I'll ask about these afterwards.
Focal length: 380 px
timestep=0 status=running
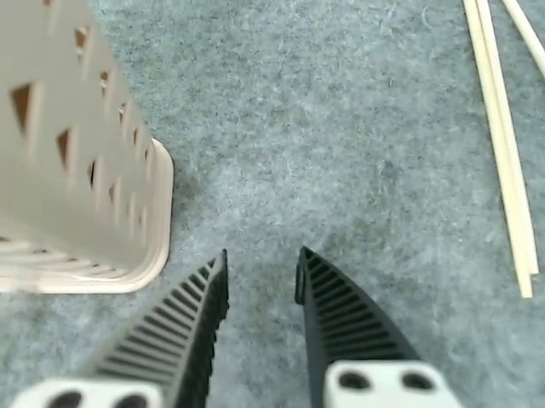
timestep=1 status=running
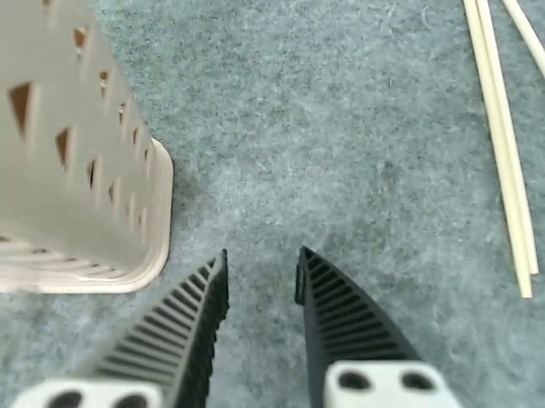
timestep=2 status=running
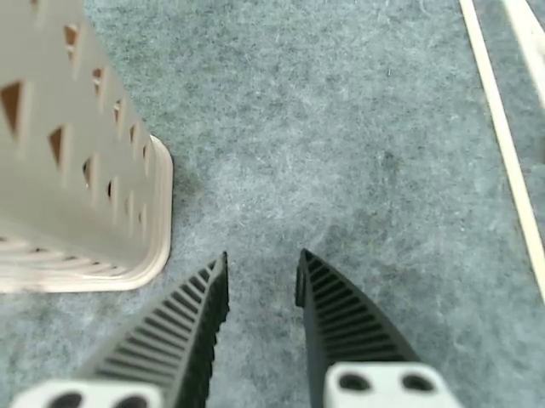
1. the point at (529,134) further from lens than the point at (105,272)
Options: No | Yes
Yes
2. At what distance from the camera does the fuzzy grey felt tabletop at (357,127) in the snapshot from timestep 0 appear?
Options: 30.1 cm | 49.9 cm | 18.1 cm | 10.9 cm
18.1 cm
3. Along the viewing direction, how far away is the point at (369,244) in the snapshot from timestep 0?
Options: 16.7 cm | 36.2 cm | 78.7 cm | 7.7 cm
16.7 cm
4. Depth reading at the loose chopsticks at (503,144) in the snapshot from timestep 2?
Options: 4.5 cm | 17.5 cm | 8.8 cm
17.5 cm
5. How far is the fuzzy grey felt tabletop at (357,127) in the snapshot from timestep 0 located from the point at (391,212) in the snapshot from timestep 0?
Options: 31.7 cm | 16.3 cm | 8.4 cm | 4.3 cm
4.3 cm
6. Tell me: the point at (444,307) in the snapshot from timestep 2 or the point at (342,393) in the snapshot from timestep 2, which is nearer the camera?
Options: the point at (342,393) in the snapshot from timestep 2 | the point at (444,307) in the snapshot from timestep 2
the point at (342,393) in the snapshot from timestep 2
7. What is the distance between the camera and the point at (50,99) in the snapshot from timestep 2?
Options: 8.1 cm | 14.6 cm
8.1 cm
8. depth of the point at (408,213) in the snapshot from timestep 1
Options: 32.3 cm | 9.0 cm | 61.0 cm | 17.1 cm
17.1 cm
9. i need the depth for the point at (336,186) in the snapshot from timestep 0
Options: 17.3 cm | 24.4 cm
17.3 cm
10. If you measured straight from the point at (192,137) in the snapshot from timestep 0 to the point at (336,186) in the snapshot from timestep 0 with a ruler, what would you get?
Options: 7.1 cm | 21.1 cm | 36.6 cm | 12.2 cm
7.1 cm
